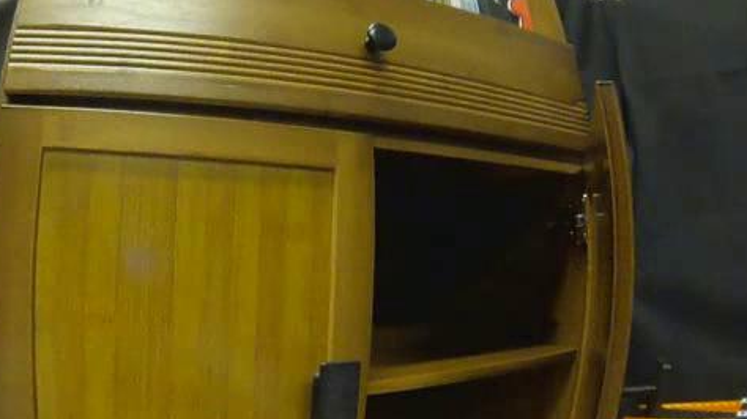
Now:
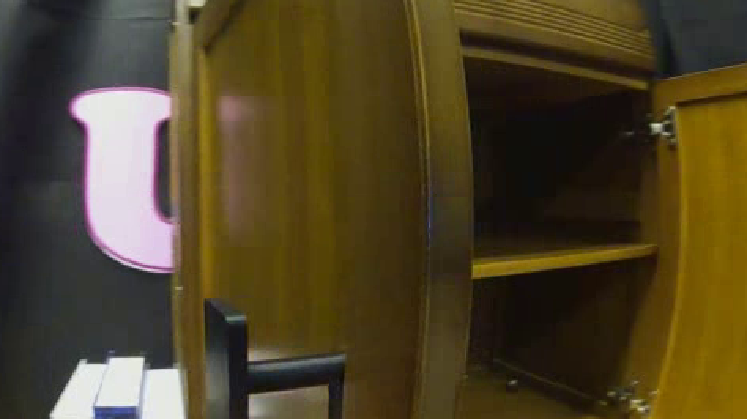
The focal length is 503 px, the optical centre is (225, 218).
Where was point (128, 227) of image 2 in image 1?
hidden
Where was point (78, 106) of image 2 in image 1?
out of view
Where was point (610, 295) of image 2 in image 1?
[519, 395]
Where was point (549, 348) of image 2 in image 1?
out of view
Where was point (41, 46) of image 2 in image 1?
out of view
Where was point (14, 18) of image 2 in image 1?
out of view
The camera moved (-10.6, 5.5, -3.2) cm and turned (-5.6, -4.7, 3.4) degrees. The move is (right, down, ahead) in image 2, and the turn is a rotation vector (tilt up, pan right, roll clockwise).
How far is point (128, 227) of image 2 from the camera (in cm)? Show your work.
Match in image 1: hidden, so can't triangulate
Depth ≈ 71.4 cm
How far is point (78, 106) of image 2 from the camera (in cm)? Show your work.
Match in image 1: out of view, so can't triangulate
Depth ≈ 67.2 cm
